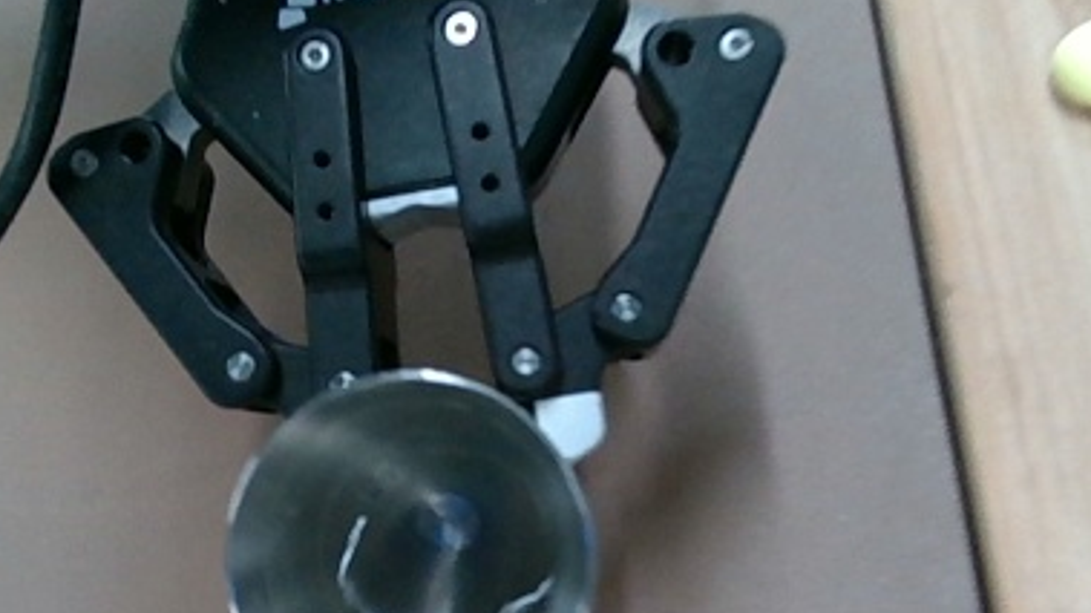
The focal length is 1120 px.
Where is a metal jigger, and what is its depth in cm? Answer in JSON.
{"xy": [413, 499], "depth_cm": 16.7}
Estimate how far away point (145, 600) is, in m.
0.313
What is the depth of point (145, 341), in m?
0.348
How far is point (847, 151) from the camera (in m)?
0.283
